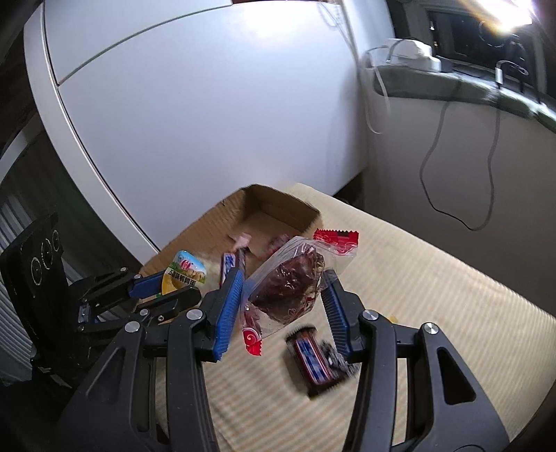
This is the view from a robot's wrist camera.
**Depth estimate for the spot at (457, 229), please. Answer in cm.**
Its depth is about 43.2 cm.

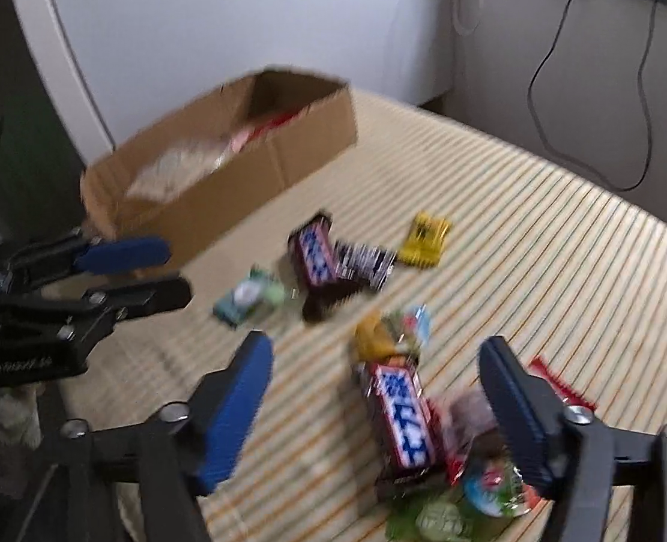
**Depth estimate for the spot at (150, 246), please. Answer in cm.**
Its depth is about 19.9 cm.

